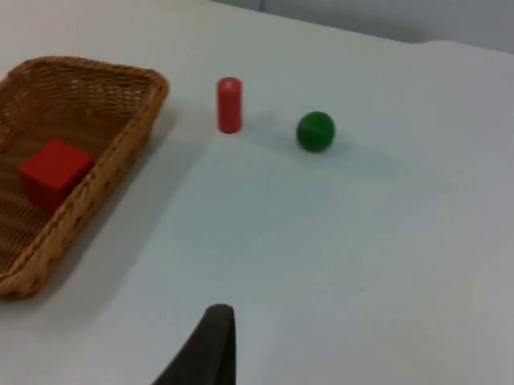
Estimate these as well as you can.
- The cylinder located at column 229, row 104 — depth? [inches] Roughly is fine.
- 22in
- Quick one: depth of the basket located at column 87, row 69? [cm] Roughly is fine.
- 57cm
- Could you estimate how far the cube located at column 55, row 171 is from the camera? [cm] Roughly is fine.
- 45cm
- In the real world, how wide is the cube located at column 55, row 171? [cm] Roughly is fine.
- 7cm
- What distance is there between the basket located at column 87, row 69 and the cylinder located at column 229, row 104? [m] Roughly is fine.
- 0.17m
